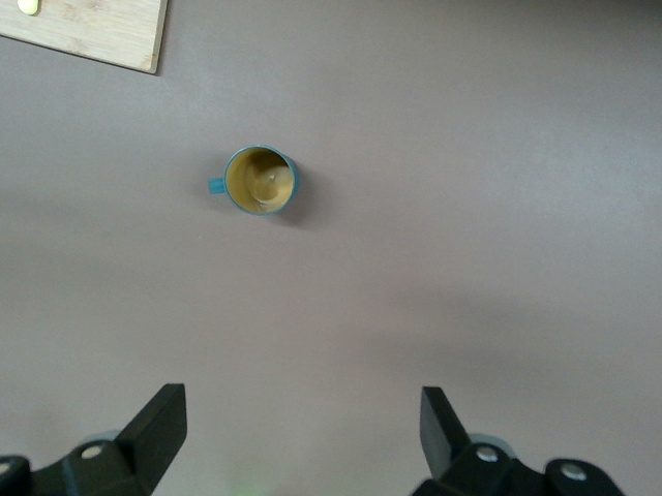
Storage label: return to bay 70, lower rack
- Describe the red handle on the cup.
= The cup's handle is blue, not red, and sticks out to the left.
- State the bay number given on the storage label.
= Bay 70
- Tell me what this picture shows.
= A blue cup with a yellowish inside sits on a plain grey surface, with part of a wooden board at the top left and two black gripper fingers at the bottom.
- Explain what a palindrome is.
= A palindrome is a word or phrase that reads the same forwards and backwards, such as "level".
- Please report the distance between the lens and the point at [482, 60]. Give it in m. Round it.
= 0.53
- What's the range from the camera to the cup at [261, 181] (m)? Round it.
= 0.56
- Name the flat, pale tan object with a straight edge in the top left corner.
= A wooden board
